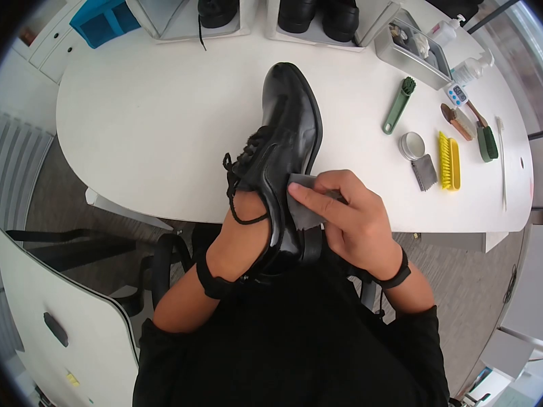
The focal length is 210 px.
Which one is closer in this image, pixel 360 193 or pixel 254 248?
pixel 360 193

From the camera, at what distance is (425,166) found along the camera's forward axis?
343 mm

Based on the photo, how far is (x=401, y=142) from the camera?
0.341 metres

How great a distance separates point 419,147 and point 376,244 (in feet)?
0.950

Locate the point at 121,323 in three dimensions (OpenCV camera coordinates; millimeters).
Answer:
(-298, 228, 276)

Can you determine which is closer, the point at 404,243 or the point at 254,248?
the point at 254,248

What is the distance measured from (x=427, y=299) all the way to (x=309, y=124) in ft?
1.146

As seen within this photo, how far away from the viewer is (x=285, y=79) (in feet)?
0.786

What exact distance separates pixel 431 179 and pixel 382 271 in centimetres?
27.5

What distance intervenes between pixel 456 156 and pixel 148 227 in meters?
1.300

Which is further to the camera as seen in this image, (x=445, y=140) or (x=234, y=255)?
(x=445, y=140)

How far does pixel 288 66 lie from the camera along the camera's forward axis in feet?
0.789

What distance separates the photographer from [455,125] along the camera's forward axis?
0.361 meters

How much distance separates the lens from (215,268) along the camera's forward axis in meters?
0.222

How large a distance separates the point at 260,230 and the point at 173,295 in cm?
16.0

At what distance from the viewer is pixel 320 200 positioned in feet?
0.660

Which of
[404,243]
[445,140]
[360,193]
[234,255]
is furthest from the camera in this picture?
[404,243]

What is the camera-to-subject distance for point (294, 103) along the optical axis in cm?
23.7

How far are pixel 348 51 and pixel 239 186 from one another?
40.7 centimetres

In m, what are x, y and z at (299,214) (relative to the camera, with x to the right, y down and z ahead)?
(0.029, 0.011, 0.214)

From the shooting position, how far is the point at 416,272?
0.273 meters

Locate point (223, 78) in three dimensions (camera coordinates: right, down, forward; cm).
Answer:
(-9.4, -23.6, 33.5)

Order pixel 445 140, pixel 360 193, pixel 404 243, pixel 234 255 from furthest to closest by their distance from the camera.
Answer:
pixel 404 243, pixel 445 140, pixel 234 255, pixel 360 193
